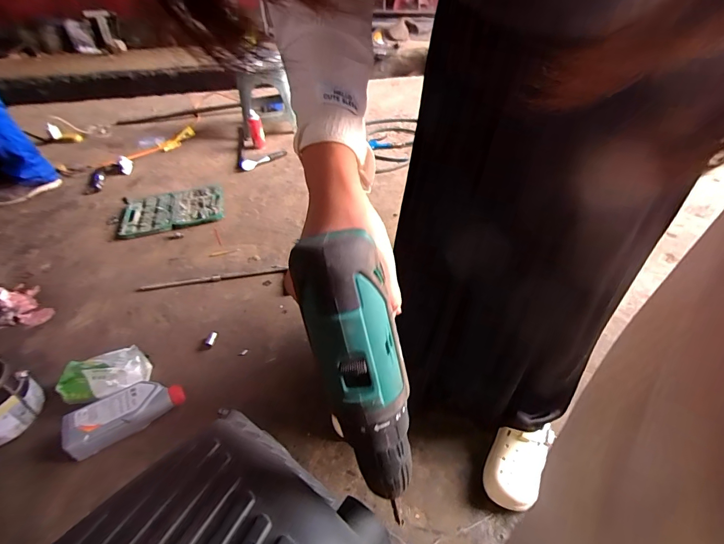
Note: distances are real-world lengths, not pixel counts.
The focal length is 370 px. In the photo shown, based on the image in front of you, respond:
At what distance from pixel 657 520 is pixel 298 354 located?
918 millimetres

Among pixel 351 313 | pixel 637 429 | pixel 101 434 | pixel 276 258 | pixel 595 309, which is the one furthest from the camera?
pixel 276 258

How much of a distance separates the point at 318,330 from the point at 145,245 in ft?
4.745

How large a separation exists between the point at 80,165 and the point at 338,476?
198.1 centimetres

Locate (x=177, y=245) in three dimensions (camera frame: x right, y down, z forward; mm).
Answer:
(-685, -98, 1381)

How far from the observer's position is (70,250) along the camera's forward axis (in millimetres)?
1409

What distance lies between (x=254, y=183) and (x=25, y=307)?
3.020ft

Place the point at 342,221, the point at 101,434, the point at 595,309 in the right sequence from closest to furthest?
1. the point at 342,221
2. the point at 595,309
3. the point at 101,434

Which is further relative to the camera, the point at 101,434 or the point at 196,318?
the point at 196,318

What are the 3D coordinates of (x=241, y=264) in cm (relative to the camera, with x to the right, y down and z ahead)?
(-41.5, -2.4, 127.5)

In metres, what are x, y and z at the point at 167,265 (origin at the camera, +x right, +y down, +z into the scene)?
(-0.683, -0.023, 1.304)

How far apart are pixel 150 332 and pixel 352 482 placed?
28.39 inches

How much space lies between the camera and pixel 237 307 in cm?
113.5

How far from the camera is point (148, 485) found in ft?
0.934

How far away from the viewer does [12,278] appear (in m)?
1.324

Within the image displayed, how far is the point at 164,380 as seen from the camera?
953 millimetres

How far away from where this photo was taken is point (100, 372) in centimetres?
87.0

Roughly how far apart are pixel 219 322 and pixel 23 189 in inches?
52.50

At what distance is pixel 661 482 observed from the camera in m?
0.107

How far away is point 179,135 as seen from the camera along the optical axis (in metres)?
2.067

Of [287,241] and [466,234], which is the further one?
[287,241]

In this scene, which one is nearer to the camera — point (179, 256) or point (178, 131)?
point (179, 256)

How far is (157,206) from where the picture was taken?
1.519m
